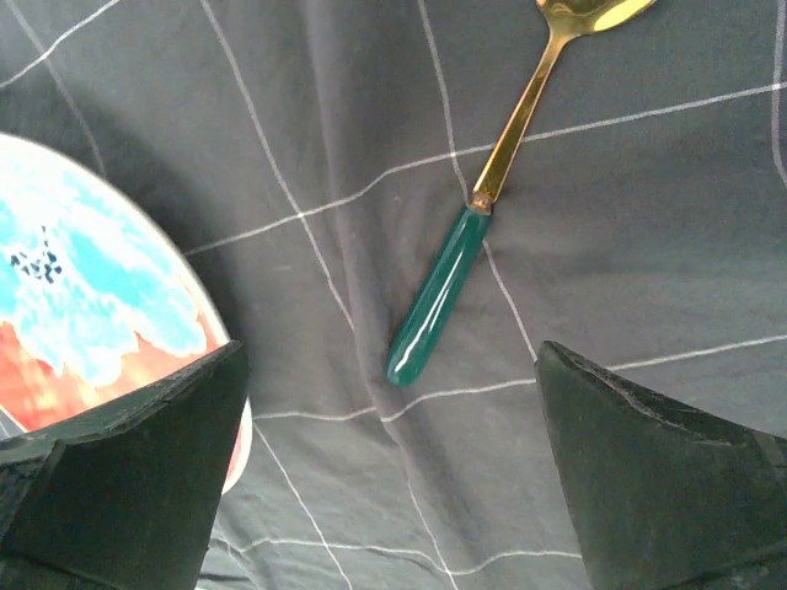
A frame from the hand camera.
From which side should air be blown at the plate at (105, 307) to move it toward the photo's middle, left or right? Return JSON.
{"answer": "left"}

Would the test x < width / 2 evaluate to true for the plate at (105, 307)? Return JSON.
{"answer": "yes"}

